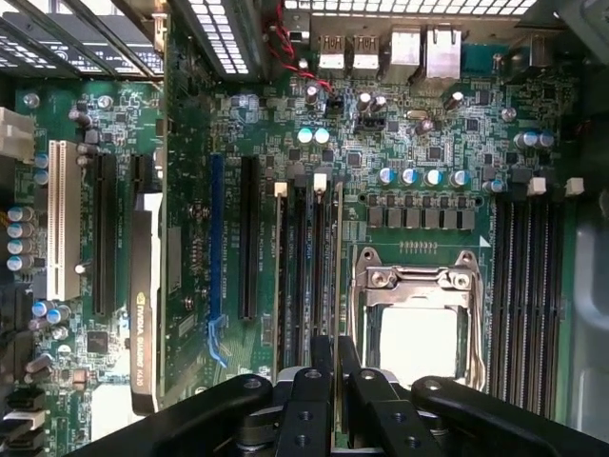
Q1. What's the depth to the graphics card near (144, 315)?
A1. 143 mm

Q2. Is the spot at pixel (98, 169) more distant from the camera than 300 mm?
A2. no

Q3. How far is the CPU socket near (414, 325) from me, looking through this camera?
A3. 207 mm

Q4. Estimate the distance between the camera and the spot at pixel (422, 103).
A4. 211 mm

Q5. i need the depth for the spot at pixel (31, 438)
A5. 208 mm

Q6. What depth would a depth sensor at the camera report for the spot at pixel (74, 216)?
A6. 205 mm

